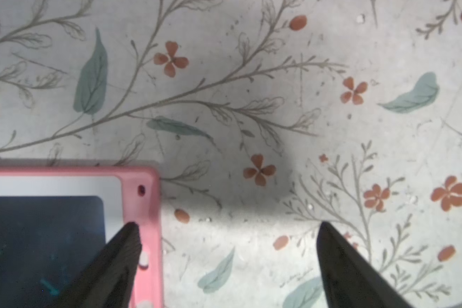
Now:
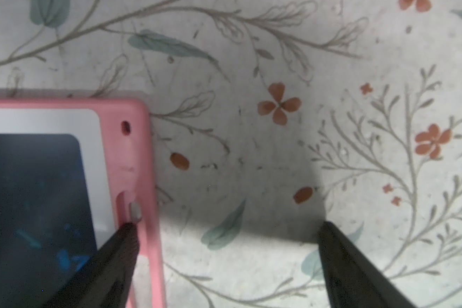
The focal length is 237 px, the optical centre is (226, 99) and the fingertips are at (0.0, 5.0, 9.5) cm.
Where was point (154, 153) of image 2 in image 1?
[162, 210]
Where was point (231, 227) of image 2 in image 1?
[223, 272]
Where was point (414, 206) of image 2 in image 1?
[369, 250]
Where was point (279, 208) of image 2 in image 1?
[262, 254]
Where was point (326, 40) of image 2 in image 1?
[291, 124]
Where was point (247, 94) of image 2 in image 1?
[235, 162]
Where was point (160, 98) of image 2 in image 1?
[168, 166]
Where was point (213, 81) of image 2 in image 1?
[209, 152]
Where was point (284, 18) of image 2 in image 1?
[261, 108]
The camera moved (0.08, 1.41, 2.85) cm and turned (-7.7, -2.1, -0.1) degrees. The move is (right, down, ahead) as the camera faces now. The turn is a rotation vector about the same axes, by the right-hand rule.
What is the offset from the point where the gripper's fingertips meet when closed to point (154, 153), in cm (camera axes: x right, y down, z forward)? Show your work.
Same point in image 1: (162, 210)
Lens distortion: small
Without the rotation = (162, 210) rotated by (7.7, 2.1, 0.1) degrees = (174, 172)
Parallax in x = 174 - 154 = 20 px
Pixels from centre = 174 - 226 = -52 px
Depth = (focal length * move right - pixels from centre * move ahead) / parallax = (237 * 0.08 - (-52) * 2.85) / 20 = (18.96 - (-148.2)) / 20 = 167.16 / 20 = 8.4 cm
Right of the camera = (x - centre x) * depth / focal length = (154 - 226) * 8.4 / 237 = -2.6 cm
Down from the camera = (y - centre y) * depth / focal length = (153 - 99) * 8.4 / 237 = 1.9 cm
From the fingertips = (right, down, depth) - fingertips = (-2.6, 1.9, 8.4) - (0.0, 5.0, 9.5) = (-2.6, -3.1, -1.1) cm
Would the fingertips close on that exact spot? no
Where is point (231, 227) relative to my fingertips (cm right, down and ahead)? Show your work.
Same point in image 1: (223, 272)
Lens distortion: small
Without the rotation = (223, 272) rotated by (7.7, 2.1, 0.1) degrees = (231, 227)
Parallax in x = 231 - 231 = 0 px, too small to triangulate
Depth ≈ 9.4 cm
Right of the camera ≈ 0.2 cm
Down from the camera ≈ 4.7 cm
From the fingertips = (right, down, depth) - fingertips = (0.2, 4.7, 9.4) - (0.0, 5.0, 9.5) = (0.2, -0.3, -0.1) cm
Would the fingertips close on that exact spot? yes
